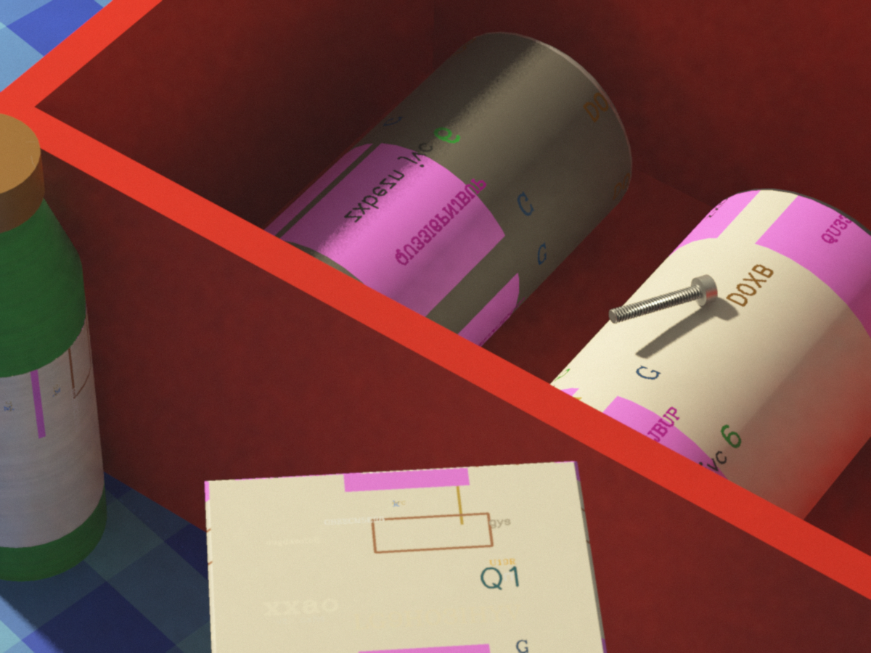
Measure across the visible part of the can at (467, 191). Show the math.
Real size: about 6.5 cm
Edge pixels: (387, 114), (551, 272)
Size in pixels = sqrt((551 - 387)^2 + (272 - 114)^2) = 228 px
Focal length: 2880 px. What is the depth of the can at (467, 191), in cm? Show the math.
Distance from the camera = focal length * real size / size in pixels = 2880 * 6.5 / 228 = 82.1 cm
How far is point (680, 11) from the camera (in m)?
0.837
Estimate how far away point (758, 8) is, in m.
0.817
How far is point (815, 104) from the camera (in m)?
0.827
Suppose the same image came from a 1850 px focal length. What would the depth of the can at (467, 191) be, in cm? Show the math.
Distance from the camera = focal length * real size / size in pixels = 1850 * 6.5 / 228 = 52.7 cm
